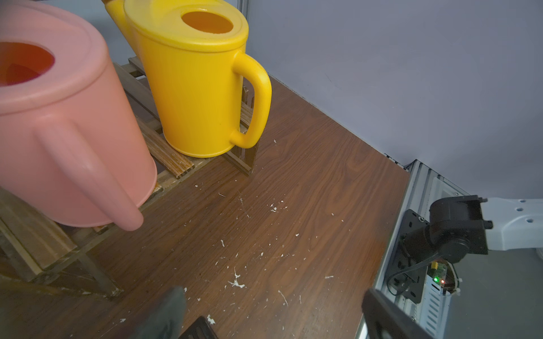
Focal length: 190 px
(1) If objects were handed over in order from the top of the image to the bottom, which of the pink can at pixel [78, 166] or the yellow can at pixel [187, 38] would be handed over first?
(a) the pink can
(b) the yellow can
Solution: (b)
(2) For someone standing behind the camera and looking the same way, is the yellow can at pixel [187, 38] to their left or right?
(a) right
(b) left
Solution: (b)
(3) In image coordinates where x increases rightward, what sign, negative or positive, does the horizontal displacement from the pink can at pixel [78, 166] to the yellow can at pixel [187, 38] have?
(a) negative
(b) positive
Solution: (b)
